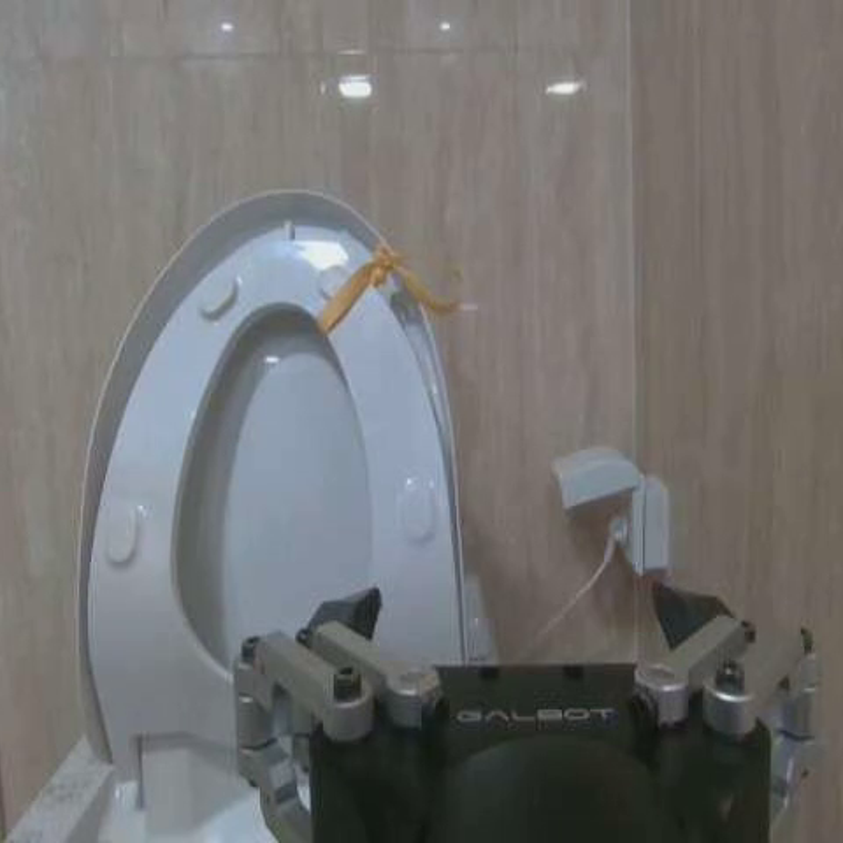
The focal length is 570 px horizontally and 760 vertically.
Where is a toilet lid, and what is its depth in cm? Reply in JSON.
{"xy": [271, 466], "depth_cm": 62.6}
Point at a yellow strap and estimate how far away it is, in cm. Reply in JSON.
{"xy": [383, 264], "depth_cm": 60.4}
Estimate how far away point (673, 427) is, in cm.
77.9
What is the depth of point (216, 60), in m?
0.834
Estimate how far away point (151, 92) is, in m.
0.835
